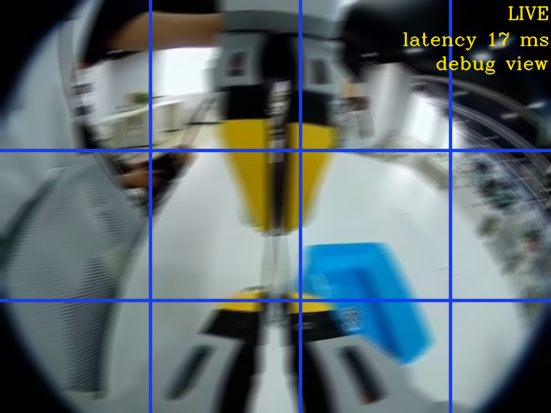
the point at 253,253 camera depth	25 cm
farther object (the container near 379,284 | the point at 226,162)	The point at 226,162
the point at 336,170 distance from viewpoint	57 cm
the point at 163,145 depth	255 cm
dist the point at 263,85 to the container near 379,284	26 cm
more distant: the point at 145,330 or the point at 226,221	The point at 226,221
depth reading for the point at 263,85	7 cm
